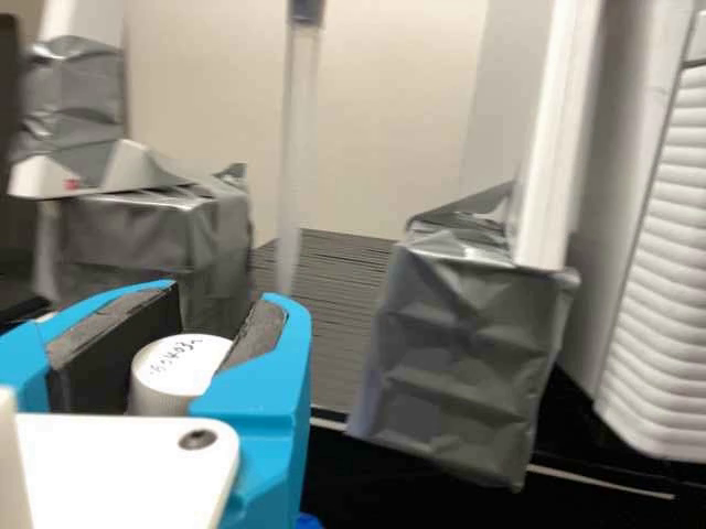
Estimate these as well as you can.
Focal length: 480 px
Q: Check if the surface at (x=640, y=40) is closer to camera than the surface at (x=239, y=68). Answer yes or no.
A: Yes
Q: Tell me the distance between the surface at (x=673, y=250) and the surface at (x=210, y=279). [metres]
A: 0.248 metres
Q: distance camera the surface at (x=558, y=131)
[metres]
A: 0.207 metres
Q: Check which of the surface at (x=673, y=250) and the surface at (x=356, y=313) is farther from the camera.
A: The surface at (x=356, y=313)
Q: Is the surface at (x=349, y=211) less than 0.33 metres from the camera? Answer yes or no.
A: No
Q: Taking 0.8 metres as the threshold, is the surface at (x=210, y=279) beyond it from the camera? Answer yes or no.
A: No
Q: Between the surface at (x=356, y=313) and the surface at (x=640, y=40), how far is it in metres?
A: 0.293 metres
